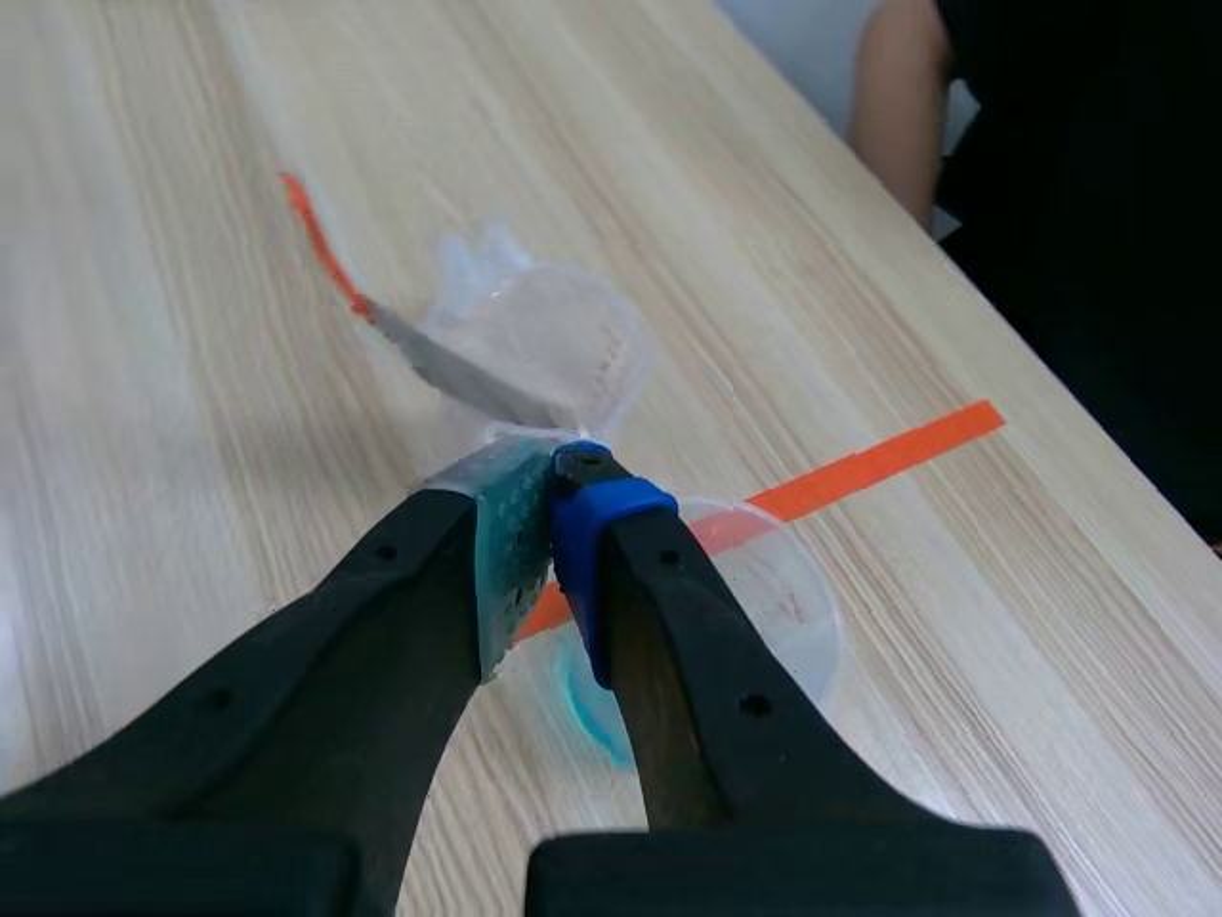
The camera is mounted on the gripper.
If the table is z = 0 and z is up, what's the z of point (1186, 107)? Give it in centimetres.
11.5
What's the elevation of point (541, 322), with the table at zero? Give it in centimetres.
5.6
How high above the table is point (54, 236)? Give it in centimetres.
0.0
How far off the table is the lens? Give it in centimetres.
33.0
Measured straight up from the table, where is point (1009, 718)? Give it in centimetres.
0.0
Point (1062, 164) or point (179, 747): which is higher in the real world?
point (179, 747)
